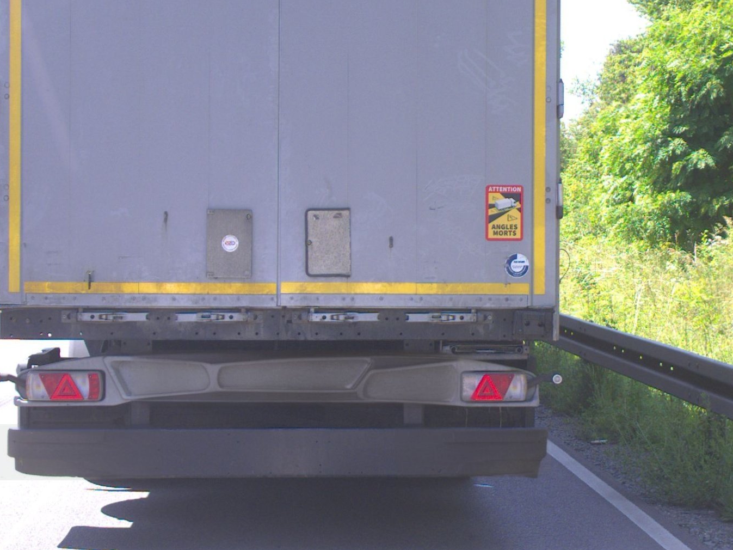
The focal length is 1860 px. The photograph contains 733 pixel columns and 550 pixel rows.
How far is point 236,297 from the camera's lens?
834 centimetres

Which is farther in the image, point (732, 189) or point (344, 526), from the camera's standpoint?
point (732, 189)

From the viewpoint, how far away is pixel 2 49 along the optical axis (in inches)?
326

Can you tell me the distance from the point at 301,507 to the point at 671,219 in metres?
19.8

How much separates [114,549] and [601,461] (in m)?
4.61

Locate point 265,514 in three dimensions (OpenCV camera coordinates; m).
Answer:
(-0.54, 1.26, 9.90)

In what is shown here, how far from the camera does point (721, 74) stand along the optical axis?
28.8m

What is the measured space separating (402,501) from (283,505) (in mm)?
670

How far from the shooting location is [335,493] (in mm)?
10702

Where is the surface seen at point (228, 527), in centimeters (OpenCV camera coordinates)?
(-70, 127, 946)

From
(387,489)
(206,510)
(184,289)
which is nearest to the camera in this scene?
(184,289)

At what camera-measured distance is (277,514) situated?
9.91 meters

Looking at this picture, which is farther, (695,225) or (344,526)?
(695,225)

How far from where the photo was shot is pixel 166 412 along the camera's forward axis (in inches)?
345

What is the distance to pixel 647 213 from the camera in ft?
95.4

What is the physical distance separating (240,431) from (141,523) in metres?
0.97

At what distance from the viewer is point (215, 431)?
9.42m

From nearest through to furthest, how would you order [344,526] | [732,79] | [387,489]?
[344,526] → [387,489] → [732,79]

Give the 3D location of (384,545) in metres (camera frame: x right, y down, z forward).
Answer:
(0.08, 1.28, 8.86)

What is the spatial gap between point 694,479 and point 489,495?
45.6 inches

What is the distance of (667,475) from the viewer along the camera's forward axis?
10.5 m

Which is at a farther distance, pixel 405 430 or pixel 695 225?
pixel 695 225

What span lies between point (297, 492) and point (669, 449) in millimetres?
3041
